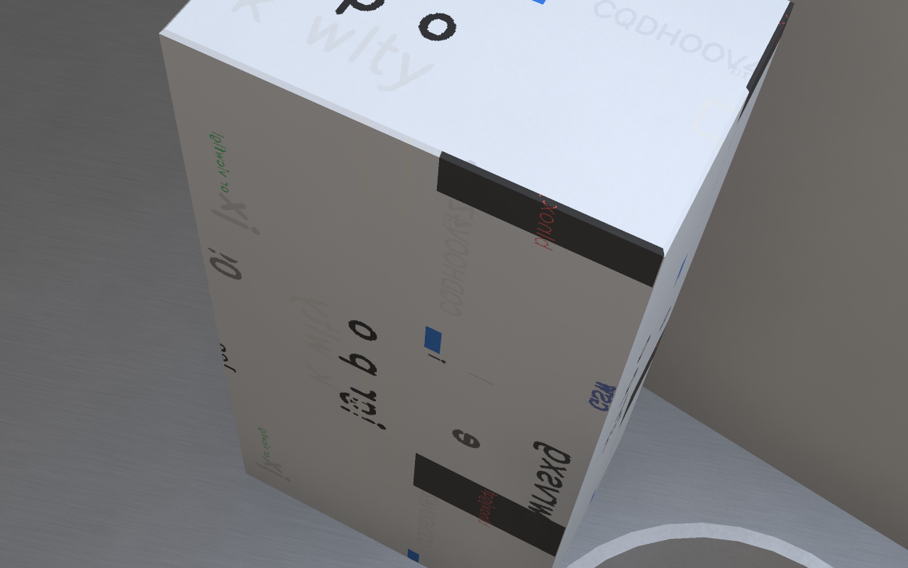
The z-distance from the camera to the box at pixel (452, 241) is 21.3 centimeters.
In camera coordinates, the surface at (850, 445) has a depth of 33.8 centimeters.
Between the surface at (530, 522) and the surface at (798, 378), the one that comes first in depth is the surface at (530, 522).
